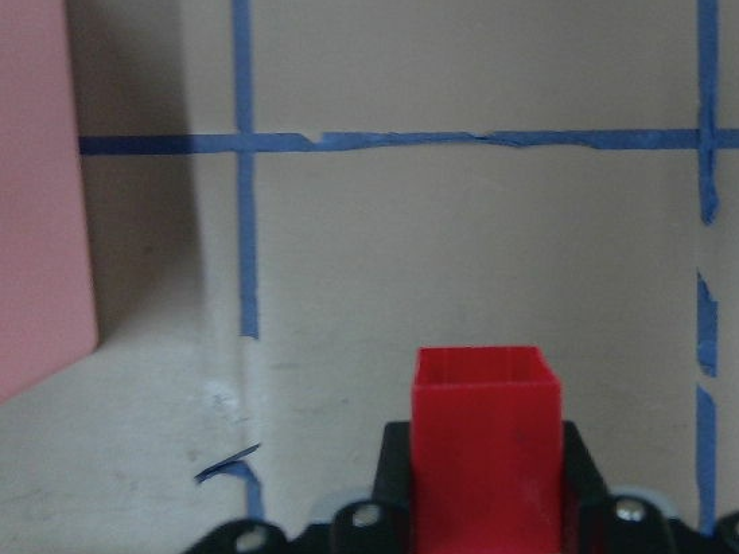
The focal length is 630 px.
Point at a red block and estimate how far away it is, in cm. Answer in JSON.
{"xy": [486, 428], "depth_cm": 13.3}
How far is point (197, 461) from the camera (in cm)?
34.5
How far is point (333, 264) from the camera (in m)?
0.331
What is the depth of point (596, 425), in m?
0.323
